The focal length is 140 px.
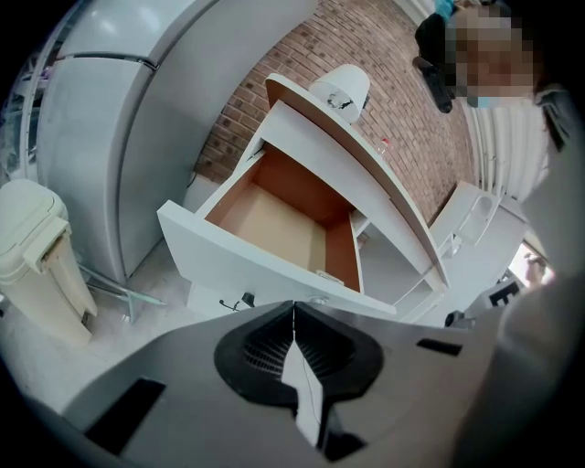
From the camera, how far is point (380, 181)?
0.268 meters

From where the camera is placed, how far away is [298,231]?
1.226ft

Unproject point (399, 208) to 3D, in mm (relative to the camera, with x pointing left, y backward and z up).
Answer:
(-287, -318, 64)

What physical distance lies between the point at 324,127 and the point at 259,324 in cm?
29.4

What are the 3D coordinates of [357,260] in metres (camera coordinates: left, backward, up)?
(-0.140, -0.283, -0.061)

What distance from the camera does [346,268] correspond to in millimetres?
293

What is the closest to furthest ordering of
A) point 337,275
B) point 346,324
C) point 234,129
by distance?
point 346,324
point 337,275
point 234,129

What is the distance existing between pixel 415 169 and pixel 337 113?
98.5 centimetres

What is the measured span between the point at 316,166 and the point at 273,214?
16.0 cm

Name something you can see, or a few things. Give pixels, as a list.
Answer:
- drawer (251,265)

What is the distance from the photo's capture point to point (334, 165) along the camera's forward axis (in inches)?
10.27

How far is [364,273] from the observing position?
83.0 cm

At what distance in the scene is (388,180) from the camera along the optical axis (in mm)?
236

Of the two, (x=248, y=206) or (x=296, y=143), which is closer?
(x=296, y=143)

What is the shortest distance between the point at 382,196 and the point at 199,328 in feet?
1.271

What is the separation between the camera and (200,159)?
25.40 inches

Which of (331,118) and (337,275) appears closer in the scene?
(331,118)

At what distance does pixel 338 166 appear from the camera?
26.2 centimetres
